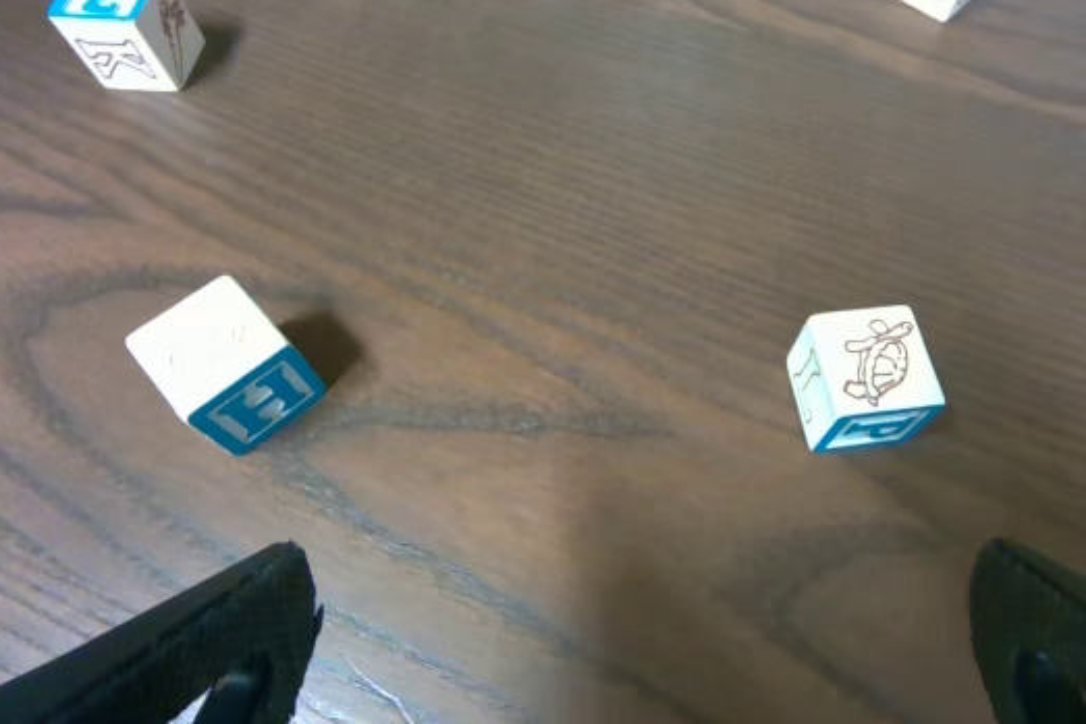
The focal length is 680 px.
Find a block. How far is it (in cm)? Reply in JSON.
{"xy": [237, 382], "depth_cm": 16.7}
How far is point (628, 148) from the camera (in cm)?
24.5
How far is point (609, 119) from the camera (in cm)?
25.2
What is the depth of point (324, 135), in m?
0.24
